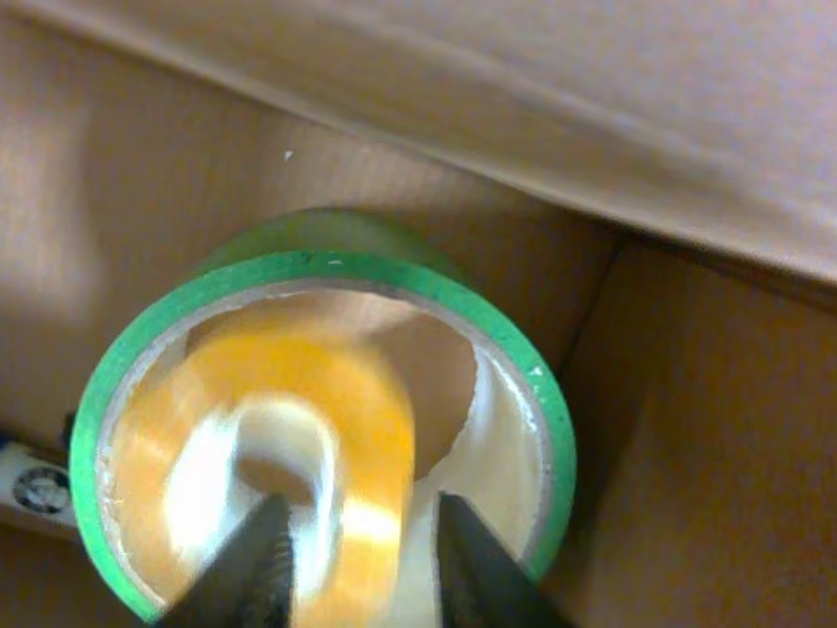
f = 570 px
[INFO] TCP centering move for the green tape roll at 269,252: left by 0.6 inches; up by 1.7 inches
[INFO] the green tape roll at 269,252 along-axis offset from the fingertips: 0.6 inches
